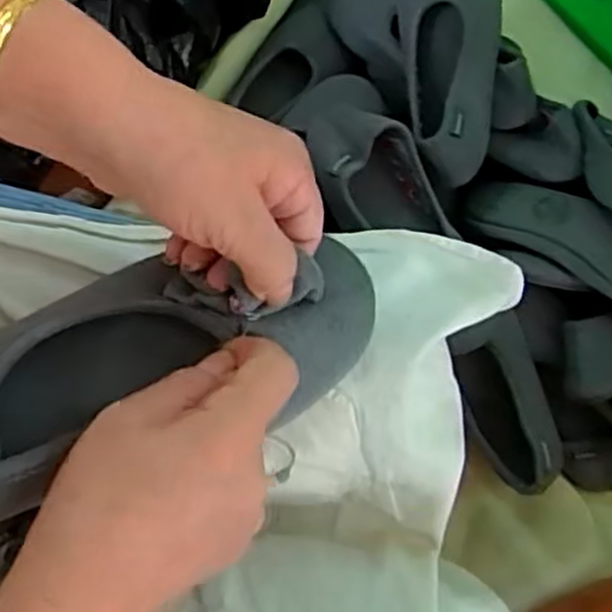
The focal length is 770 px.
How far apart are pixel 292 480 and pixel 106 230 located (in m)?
0.165

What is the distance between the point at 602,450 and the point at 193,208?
602mm

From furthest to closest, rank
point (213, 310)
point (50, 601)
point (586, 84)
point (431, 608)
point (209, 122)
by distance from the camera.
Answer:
point (586, 84)
point (431, 608)
point (213, 310)
point (209, 122)
point (50, 601)

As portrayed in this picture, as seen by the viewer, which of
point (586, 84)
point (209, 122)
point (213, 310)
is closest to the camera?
point (209, 122)

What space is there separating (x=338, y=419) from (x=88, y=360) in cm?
12.3

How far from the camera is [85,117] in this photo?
28.6 centimetres

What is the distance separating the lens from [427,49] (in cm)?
72.4

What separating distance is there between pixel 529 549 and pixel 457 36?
20.26 inches

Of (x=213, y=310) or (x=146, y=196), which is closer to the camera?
(x=146, y=196)

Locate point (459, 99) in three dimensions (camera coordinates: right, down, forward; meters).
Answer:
(0.142, -0.190, 0.698)

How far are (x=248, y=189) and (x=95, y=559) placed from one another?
14.6 centimetres

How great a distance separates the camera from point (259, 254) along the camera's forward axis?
0.316 metres

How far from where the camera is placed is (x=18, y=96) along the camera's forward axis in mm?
291

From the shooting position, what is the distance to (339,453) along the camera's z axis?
39.8 cm

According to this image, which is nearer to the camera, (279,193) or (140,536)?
(140,536)

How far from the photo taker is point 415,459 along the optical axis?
1.332ft

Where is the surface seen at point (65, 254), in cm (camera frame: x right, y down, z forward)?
(-12.2, -2.7, 39.7)

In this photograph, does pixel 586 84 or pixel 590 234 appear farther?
pixel 586 84

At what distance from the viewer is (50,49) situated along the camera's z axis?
0.284m

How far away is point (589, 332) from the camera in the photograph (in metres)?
0.703

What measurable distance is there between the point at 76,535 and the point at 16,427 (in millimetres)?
100

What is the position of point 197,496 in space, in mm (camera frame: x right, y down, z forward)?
(-39, 69, 288)

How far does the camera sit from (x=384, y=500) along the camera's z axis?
0.444 meters
